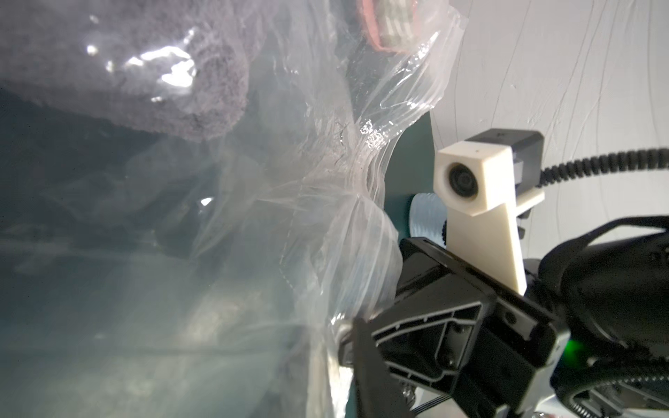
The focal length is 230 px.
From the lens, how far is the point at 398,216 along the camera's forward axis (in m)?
0.39

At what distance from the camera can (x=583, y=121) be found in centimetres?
43.0

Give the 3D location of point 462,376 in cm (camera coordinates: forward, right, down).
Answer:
(13.5, 7.5, 9.3)

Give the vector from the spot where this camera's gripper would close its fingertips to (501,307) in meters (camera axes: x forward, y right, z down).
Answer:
(0.030, 0.090, 0.001)

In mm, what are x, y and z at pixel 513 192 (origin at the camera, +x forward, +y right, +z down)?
(115, 90, -6)

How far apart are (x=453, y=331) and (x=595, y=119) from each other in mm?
545

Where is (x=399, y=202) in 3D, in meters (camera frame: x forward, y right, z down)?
(0.397, 0.113, -0.004)

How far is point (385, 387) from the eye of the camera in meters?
0.06

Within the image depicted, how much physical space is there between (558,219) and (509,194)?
547 mm

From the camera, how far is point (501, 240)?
128 millimetres

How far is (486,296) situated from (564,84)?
531mm

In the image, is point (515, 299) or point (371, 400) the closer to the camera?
point (371, 400)

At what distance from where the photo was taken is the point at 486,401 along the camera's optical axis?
0.408ft

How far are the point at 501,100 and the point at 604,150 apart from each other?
193 millimetres

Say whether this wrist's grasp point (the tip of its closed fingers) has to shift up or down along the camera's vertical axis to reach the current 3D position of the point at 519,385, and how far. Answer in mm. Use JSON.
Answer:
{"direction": "down", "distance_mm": 34}

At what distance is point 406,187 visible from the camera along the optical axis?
425 mm

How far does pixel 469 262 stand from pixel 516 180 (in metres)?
0.06

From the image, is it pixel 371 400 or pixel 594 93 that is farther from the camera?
pixel 594 93

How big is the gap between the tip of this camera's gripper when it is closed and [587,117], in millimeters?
606

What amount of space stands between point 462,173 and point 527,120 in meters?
0.51

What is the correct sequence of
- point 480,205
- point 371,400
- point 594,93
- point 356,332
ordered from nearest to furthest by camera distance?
point 371,400
point 356,332
point 480,205
point 594,93

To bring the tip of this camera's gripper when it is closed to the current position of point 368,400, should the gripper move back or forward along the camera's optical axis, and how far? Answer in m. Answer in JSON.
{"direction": "back", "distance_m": 0.041}

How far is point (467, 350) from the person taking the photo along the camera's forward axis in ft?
0.42

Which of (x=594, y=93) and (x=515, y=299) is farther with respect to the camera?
(x=594, y=93)

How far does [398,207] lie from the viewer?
39.6cm

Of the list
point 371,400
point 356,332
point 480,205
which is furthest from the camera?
point 480,205

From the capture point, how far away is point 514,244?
4.88 inches
